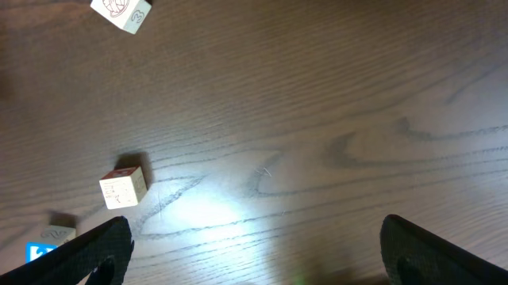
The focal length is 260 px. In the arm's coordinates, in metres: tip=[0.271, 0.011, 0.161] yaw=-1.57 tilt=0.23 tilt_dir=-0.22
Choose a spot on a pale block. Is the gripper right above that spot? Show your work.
Pale block: at (122, 183)
Spot straight below the gripper: (243, 141)
Gap right in the image ≈ -0.113 m
Gap up in the image ≈ -0.033 m
Image right, in the arm's axes = (cos(yaw), sin(yaw)) = (cos(-1.57), sin(-1.57)) = (0.001, -1.000)
Image up, in the arm's axes = (-sin(yaw), cos(yaw)) = (1.000, 0.001)
Move = gap right · image right + gap up · image up = -0.113 · (0.001, -1.000) + (-0.033) · (1.000, 0.001) = (-0.033, 0.113) m
Goal = tip + move = (0.271, 0.011) + (-0.033, 0.113) = (0.238, 0.124) m
Length of the move = √((-0.033)² + 0.113²) = 0.118 m
Lined up (within 0.02 m)? 0.118 ≥ 0.02, so no
